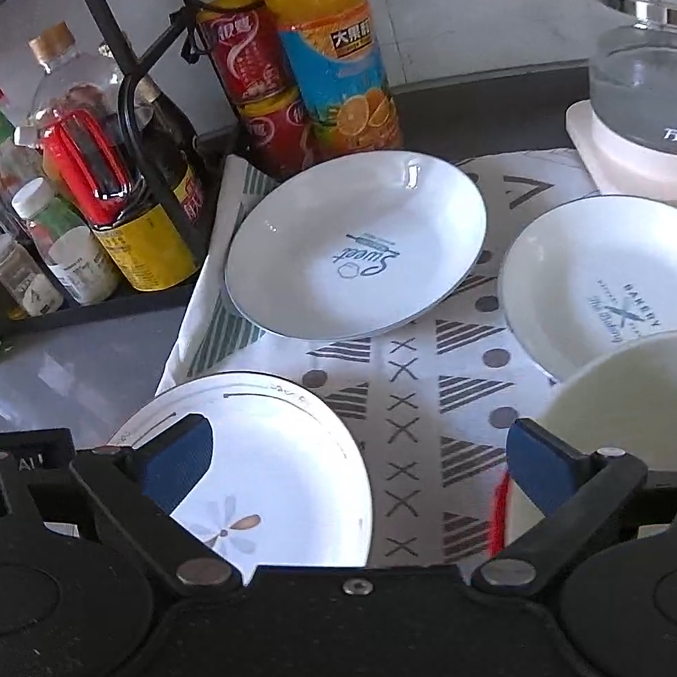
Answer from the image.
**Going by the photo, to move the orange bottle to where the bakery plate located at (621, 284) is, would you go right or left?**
right

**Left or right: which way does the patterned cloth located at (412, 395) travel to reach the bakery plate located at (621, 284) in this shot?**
right

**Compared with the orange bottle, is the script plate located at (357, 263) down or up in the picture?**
down

